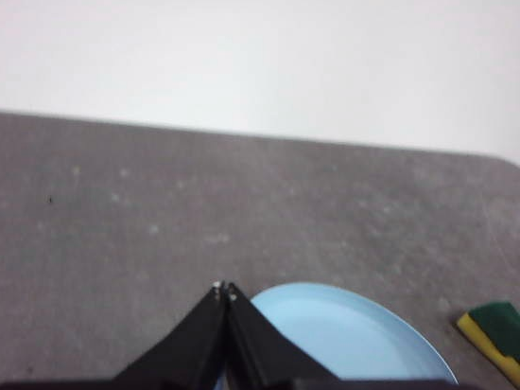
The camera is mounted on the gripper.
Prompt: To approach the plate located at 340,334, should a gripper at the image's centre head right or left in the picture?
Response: Right.

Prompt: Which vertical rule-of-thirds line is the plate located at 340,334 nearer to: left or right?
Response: Right.

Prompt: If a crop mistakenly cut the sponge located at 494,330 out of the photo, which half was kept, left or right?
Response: Left.

